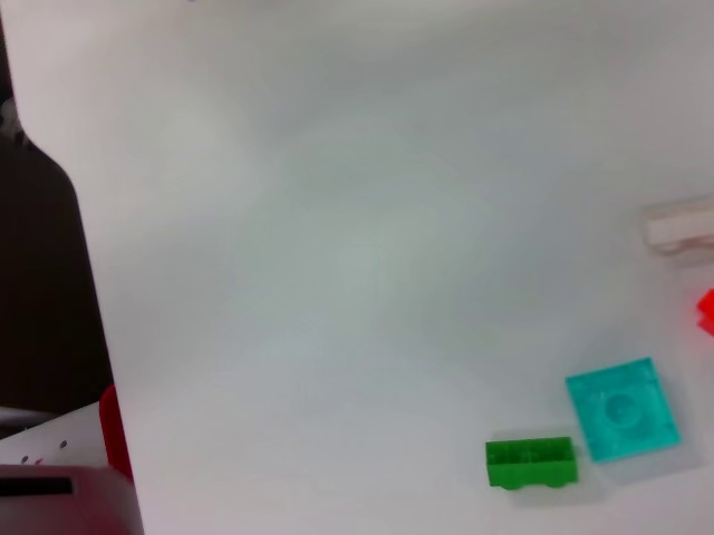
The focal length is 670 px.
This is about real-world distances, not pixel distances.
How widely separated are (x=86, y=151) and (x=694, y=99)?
296 mm

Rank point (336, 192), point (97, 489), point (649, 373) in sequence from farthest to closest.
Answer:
1. point (97, 489)
2. point (336, 192)
3. point (649, 373)

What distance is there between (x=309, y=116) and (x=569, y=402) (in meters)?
0.18

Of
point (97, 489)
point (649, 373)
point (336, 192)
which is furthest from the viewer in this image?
point (97, 489)

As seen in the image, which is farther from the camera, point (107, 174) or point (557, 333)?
point (107, 174)

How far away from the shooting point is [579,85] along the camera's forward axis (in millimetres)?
306

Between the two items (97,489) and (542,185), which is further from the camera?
(97,489)

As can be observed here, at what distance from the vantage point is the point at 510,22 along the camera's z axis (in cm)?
32.2

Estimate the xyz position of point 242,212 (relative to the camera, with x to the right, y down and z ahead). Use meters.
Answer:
(-0.059, -0.029, 0.329)

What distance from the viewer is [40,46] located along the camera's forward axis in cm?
38.5

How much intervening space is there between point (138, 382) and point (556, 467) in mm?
189

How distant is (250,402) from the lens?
0.991 ft

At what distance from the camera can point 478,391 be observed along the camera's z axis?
0.919 ft

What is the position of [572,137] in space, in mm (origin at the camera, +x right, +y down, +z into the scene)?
(92, -59, 300)

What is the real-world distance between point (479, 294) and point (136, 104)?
0.682ft

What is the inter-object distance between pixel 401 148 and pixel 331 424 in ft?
0.43

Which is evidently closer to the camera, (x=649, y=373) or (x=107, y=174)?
(x=649, y=373)

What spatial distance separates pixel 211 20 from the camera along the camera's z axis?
363mm

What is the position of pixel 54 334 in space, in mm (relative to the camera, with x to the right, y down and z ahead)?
(-477, 98, 1050)

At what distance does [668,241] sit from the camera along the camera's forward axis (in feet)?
0.89

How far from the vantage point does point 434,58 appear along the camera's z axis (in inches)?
12.84

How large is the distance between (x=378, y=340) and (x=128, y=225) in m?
0.14

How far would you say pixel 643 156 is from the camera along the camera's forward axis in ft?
0.95
